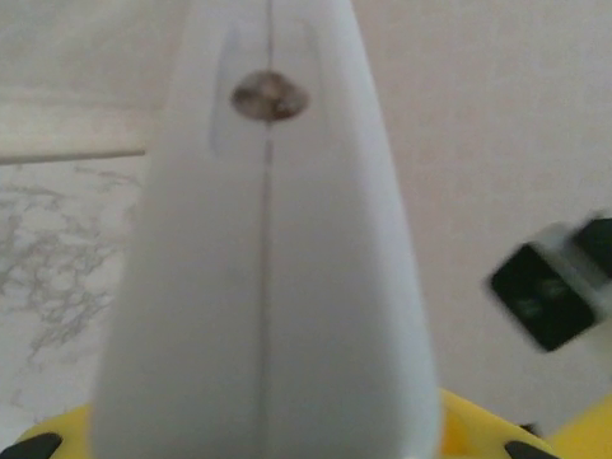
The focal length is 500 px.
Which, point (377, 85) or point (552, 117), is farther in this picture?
point (377, 85)

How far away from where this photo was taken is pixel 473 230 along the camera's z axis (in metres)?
0.69

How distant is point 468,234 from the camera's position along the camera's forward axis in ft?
2.29

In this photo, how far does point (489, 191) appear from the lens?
2.220 ft

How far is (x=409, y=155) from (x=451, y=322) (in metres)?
0.25

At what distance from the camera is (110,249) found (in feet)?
2.09

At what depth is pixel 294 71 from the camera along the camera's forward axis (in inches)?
2.93

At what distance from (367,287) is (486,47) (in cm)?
68.0

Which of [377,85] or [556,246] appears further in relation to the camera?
[377,85]

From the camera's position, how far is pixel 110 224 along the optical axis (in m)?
0.67

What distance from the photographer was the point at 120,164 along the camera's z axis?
0.78 meters

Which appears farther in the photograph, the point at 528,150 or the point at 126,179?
the point at 126,179

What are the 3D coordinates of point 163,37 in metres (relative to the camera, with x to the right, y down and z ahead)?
(-0.202, -0.272, 0.692)

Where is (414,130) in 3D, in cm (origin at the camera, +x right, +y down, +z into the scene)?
(15.2, -14.0, 71.1)

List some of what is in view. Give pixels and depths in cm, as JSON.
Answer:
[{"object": "remote control", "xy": [269, 270], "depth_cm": 5.5}]

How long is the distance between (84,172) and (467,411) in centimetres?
74.5

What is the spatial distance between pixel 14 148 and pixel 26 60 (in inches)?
5.44

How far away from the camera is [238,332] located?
5.2 cm
